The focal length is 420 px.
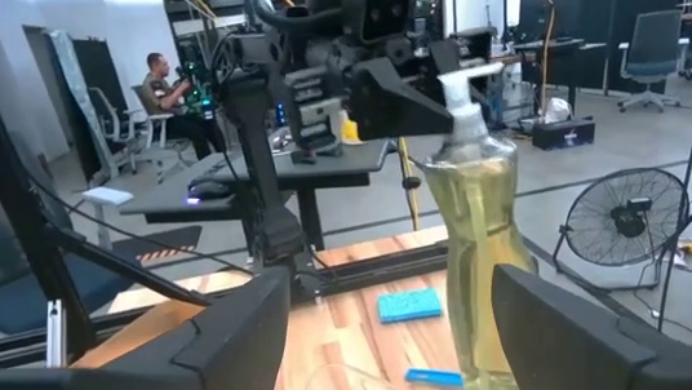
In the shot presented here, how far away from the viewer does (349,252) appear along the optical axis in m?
0.930

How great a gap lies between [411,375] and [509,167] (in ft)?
1.353

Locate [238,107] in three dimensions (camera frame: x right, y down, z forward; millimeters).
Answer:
(-166, -134, 656)

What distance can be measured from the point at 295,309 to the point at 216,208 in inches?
20.06

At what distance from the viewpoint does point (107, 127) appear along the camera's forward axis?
5.339 metres

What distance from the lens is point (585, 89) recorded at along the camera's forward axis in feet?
18.369

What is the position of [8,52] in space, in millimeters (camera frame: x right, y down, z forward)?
(-3701, -1563, 4698)

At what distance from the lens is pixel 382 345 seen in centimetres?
64.3

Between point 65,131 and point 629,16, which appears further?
point 65,131

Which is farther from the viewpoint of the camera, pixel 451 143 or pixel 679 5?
pixel 679 5

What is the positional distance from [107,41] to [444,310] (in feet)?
19.694

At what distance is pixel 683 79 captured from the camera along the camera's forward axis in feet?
17.474

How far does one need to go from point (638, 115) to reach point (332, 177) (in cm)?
506.9

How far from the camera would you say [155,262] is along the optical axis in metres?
2.922

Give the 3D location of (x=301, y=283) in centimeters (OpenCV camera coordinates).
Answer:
(-8.2, 16.4, 77.4)

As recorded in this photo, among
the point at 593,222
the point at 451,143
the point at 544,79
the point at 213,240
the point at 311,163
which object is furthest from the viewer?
the point at 544,79

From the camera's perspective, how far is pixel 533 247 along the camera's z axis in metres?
2.462

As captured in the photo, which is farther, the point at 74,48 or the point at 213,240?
the point at 74,48

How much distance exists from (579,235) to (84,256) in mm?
2070

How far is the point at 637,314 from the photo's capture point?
1813mm

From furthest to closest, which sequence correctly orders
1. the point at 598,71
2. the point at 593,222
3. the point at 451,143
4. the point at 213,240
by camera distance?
the point at 598,71 → the point at 213,240 → the point at 593,222 → the point at 451,143

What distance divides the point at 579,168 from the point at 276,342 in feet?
13.177

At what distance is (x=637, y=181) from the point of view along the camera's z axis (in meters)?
1.869
